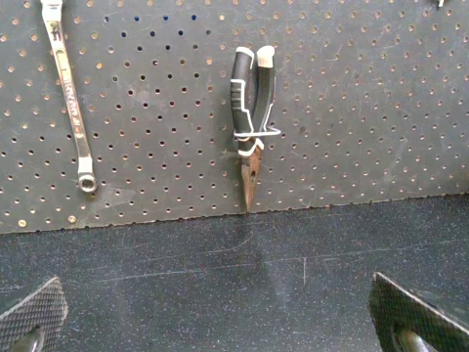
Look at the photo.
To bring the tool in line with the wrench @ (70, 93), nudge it left.
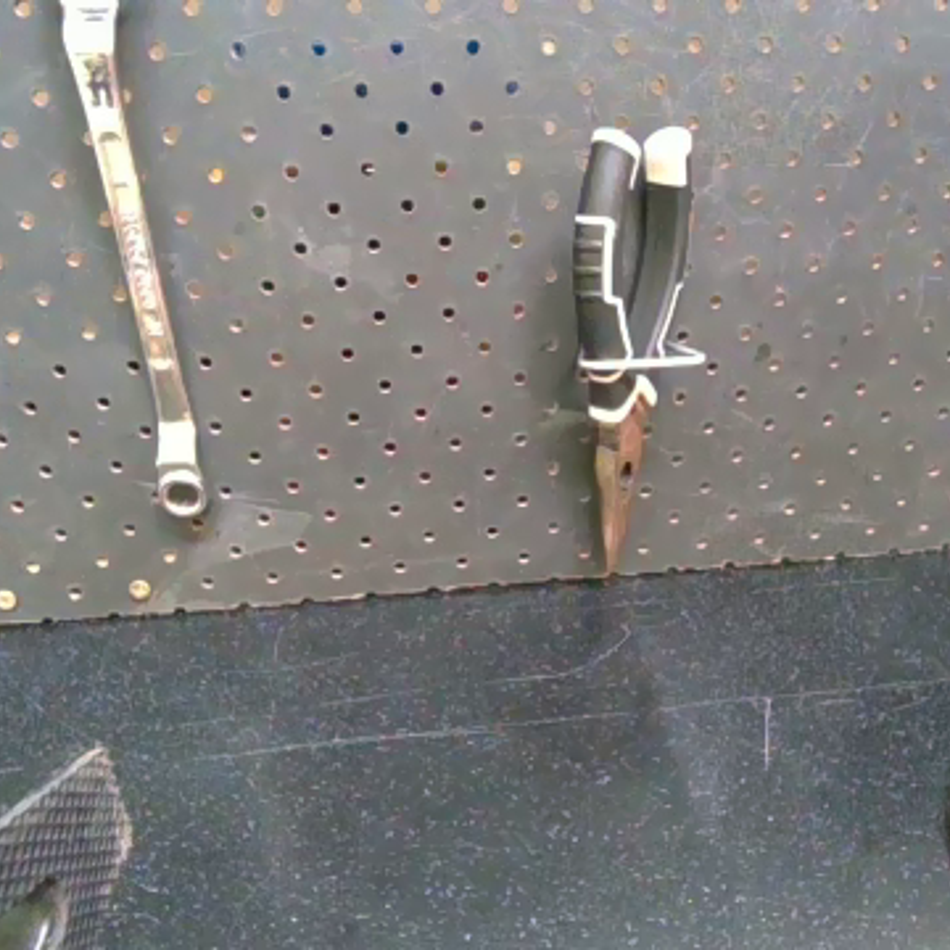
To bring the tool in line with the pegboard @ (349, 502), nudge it left.
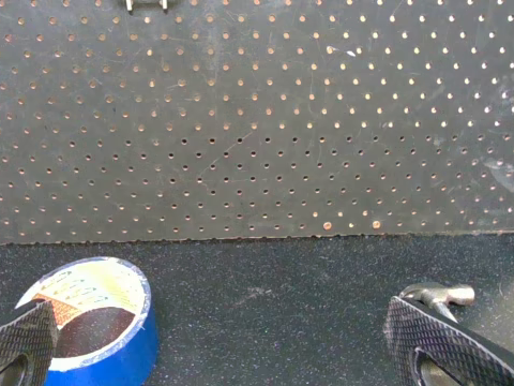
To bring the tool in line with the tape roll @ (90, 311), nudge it left.
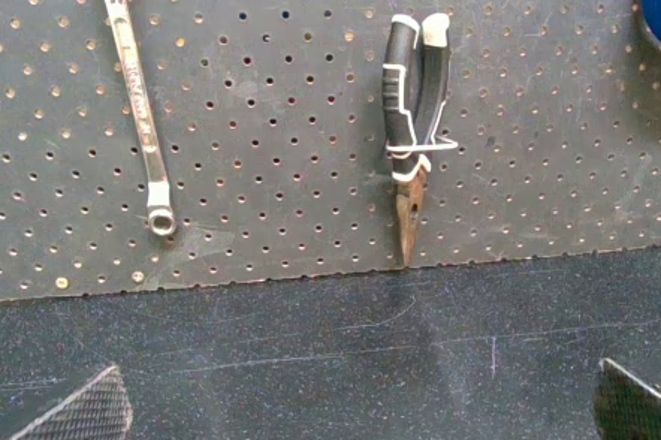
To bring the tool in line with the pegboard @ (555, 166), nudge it right.
